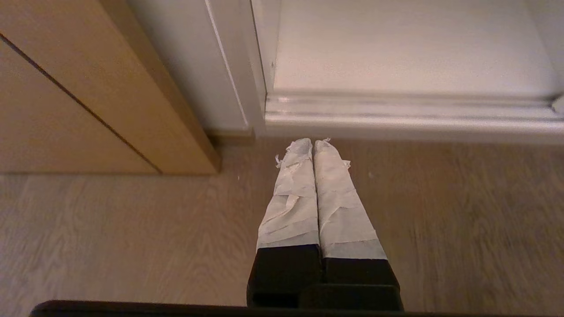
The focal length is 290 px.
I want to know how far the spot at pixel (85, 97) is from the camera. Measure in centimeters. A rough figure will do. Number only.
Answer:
46
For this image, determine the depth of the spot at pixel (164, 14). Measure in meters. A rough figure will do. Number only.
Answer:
0.44
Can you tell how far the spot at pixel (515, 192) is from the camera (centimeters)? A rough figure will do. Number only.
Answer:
70
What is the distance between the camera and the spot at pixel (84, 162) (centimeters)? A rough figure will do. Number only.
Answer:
71
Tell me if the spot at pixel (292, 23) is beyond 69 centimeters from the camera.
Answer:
yes
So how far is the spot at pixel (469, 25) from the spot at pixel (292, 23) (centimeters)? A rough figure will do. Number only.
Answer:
52
